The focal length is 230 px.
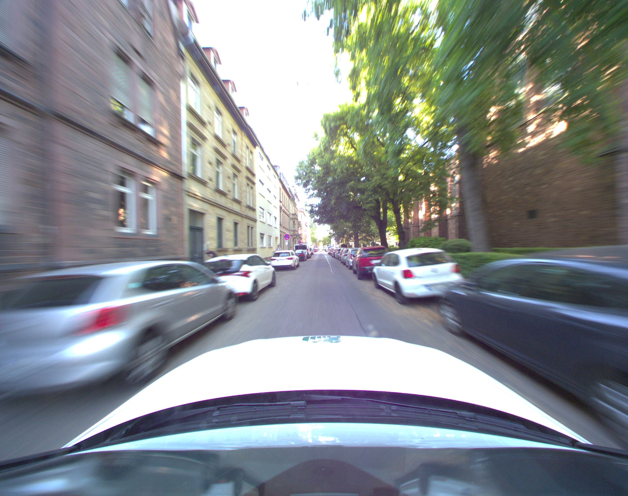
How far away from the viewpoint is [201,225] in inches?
517

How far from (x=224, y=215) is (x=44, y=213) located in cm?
1020

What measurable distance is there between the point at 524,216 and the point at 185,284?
1955cm

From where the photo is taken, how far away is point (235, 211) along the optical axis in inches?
676

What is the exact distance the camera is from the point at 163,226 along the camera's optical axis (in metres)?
9.15

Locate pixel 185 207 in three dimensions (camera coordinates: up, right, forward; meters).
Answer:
(1.79, -6.18, 10.95)

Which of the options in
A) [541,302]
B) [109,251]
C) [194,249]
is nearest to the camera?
[541,302]

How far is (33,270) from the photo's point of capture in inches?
201

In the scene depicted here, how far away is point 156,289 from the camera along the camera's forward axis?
3231 millimetres

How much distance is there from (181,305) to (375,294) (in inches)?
226

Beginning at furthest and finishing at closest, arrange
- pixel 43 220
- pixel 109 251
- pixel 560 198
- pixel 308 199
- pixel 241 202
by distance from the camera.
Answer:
pixel 308 199 → pixel 241 202 → pixel 560 198 → pixel 109 251 → pixel 43 220

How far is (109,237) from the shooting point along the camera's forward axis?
6.83m

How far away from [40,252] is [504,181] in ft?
76.7

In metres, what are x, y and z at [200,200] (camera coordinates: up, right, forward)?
(2.40, -6.22, 12.37)

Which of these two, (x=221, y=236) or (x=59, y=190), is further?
(x=221, y=236)

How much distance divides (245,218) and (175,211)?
31.5 feet

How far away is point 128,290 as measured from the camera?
281cm

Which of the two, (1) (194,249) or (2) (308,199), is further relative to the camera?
(2) (308,199)

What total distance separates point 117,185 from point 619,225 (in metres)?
18.6

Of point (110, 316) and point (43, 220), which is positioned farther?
point (43, 220)

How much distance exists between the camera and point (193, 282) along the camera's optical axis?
4.11 metres

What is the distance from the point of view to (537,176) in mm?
14373

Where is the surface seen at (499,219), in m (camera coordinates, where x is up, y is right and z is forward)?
(1.97, 13.49, 17.45)
